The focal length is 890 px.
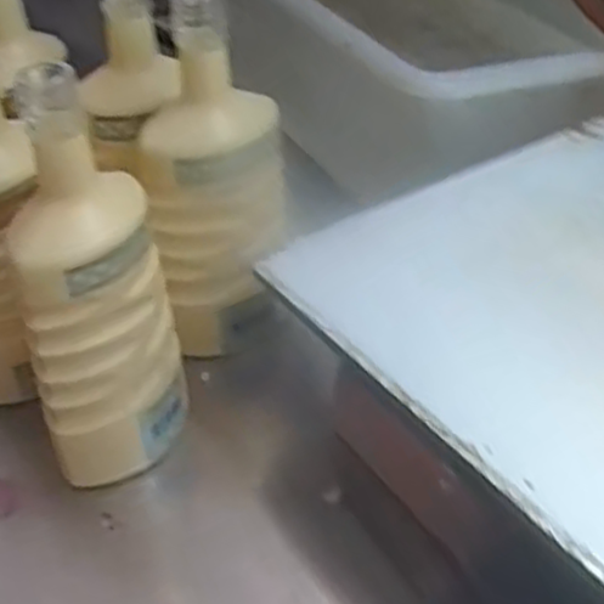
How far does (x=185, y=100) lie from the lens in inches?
22.15

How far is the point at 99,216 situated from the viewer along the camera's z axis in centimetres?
45.8

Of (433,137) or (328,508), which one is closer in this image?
(328,508)

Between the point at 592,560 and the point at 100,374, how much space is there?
273 millimetres

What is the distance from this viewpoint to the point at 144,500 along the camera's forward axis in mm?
553

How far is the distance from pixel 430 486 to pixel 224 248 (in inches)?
8.85

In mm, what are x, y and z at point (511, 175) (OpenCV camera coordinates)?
(142, -86, 608)

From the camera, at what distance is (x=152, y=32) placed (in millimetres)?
587

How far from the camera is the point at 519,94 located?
0.621 metres

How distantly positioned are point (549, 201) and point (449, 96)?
0.323 feet

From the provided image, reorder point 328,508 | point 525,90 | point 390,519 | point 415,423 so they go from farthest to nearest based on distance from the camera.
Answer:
point 525,90 → point 328,508 → point 390,519 → point 415,423

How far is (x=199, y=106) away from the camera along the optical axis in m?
0.557

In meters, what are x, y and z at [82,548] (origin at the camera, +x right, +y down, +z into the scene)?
(-0.129, 0.144, 0.521)

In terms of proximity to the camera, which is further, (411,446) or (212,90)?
(212,90)

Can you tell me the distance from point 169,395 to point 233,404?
0.123 meters

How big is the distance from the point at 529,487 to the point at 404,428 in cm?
7.1

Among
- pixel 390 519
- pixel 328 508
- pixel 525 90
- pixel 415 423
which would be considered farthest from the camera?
pixel 525 90

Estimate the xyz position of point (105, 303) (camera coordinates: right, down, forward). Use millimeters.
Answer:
(-107, 1, 478)

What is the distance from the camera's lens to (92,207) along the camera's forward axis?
45.9 centimetres

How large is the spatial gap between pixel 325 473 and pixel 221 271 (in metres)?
0.152

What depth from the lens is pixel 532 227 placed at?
22.14 inches

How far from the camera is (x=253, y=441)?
0.674 meters

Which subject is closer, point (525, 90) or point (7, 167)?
point (7, 167)
